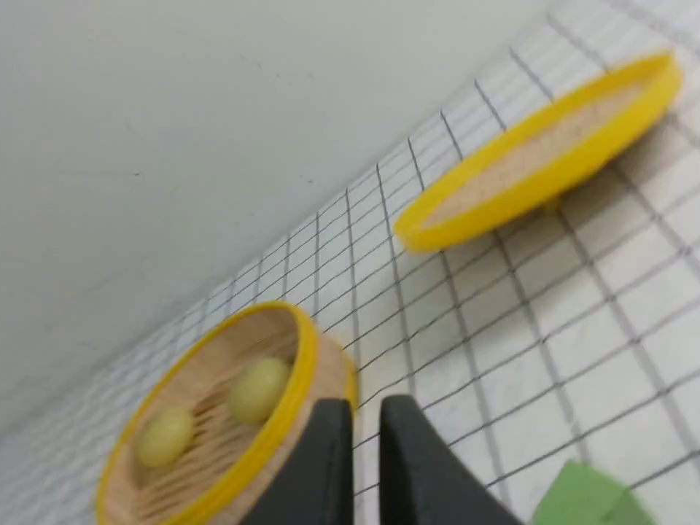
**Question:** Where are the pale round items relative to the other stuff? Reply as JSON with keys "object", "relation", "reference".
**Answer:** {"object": "two pale round items", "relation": "in", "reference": "round container with yellow rim"}

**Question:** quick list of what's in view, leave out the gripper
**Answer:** two round yellow-rimmed containers, two pale round items, green block, gridded white surface

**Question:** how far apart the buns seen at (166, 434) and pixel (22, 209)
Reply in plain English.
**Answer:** Straight-line distance, the buns seen at (166, 434) to pixel (22, 209): 41.3 cm.

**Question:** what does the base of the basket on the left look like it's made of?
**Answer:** wood or bamboo, by the look

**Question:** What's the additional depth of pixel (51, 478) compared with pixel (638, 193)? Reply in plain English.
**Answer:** The difference in camera distance, pixel (51, 478) minus pixel (638, 193), is 36.9 cm.

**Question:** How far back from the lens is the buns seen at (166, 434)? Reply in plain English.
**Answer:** The distance from the camera to the buns seen at (166, 434) is 54.6 cm.

